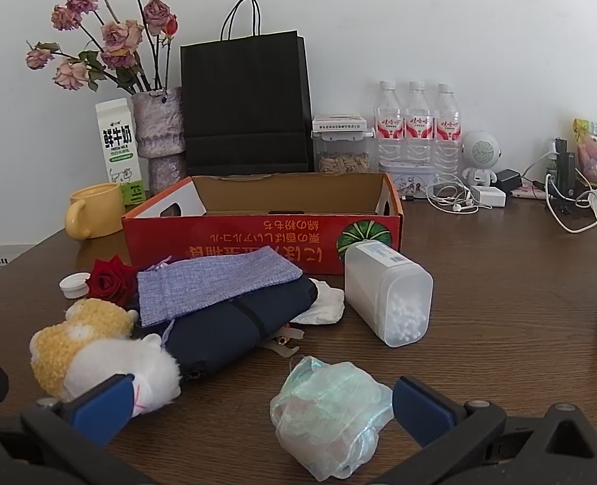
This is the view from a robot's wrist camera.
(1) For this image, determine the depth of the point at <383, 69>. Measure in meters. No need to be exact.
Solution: 0.78 meters.
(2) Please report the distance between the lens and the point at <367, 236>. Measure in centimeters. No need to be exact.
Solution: 42 centimeters.
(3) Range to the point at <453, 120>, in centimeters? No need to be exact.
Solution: Estimated at 75 centimeters.
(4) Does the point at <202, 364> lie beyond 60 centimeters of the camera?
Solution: No.
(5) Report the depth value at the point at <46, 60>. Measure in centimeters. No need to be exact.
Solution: 69 centimeters, roughly.
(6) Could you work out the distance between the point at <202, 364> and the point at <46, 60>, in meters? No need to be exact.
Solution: Just about 0.82 meters.
